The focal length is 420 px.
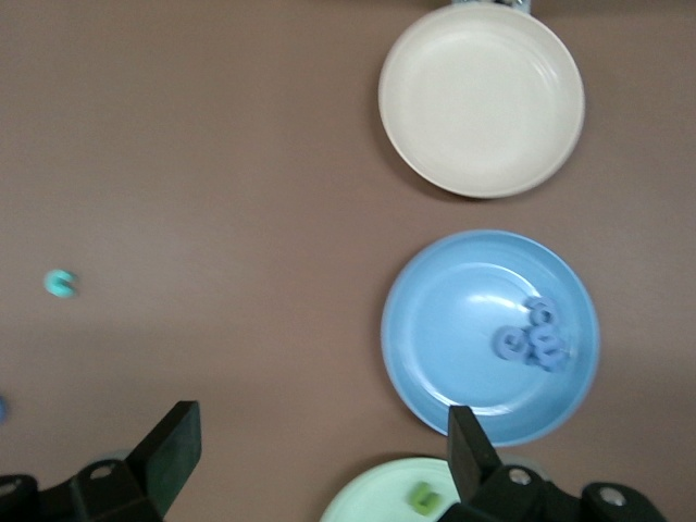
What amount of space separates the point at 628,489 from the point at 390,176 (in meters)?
0.36

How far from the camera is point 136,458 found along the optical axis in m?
0.12

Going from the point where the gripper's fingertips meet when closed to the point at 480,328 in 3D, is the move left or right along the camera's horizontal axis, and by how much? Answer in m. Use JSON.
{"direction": "right", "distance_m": 0.134}

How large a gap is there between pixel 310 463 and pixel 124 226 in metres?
0.30

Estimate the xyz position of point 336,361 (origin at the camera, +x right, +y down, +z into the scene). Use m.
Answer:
(-0.014, 0.093, 0.410)

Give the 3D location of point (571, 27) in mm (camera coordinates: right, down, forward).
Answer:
(231, -250, 439)

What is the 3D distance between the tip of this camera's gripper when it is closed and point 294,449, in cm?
26.8

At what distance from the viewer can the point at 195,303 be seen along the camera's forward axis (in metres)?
0.42

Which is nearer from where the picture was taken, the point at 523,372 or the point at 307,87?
the point at 523,372

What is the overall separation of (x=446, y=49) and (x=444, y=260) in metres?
0.22

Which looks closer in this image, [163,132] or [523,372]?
[523,372]

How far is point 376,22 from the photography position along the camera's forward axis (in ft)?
1.45

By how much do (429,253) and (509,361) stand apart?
129mm

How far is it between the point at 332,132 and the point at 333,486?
0.35 metres

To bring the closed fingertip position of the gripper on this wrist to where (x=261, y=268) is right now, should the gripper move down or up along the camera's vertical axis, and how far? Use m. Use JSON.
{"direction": "up", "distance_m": 0.060}

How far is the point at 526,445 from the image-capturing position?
399 millimetres

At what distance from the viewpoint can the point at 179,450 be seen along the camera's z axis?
0.13m

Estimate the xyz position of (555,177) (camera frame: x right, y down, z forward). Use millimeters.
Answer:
(206, -89, 424)

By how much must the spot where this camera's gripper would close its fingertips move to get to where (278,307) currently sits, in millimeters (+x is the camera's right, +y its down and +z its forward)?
(-61, -21, 251)

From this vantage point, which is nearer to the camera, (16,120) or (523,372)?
(523,372)

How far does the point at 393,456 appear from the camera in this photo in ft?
1.31

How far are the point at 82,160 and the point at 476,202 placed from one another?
16.00 inches

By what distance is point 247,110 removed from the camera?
433 mm

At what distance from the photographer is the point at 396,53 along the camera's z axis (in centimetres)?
42.4

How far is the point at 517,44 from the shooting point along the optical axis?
1.422 feet
